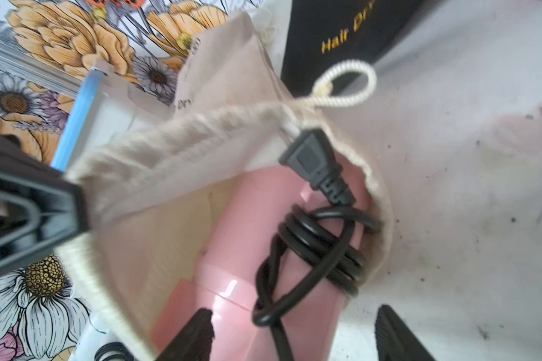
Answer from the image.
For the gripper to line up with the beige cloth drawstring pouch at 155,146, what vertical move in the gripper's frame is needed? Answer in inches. Should be 2.1 inches up.
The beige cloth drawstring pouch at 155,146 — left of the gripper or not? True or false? True.
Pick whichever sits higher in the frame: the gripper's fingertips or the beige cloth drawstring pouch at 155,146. In the frame, the beige cloth drawstring pouch at 155,146 appears higher than the gripper's fingertips.
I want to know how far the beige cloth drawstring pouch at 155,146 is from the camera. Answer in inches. The beige cloth drawstring pouch at 155,146 sits about 3.8 inches away.
